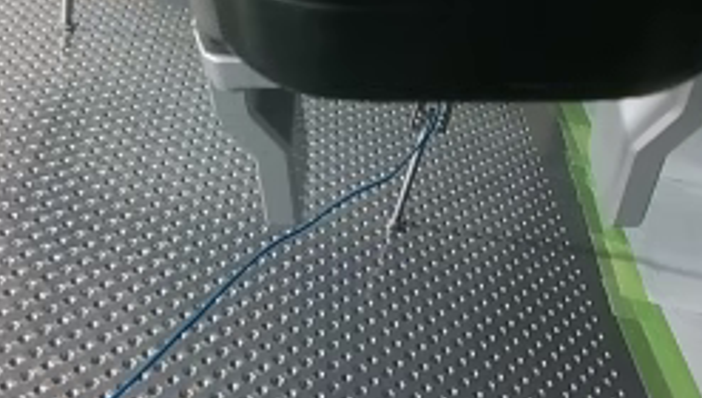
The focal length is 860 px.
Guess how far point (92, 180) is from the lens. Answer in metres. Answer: 0.731 metres
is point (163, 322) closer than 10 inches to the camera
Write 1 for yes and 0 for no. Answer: 0
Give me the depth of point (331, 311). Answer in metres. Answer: 0.673 metres
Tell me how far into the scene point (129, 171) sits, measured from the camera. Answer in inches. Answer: 29.5 inches
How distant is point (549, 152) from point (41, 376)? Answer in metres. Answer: 0.586 metres
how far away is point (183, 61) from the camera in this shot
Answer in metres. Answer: 0.916 metres
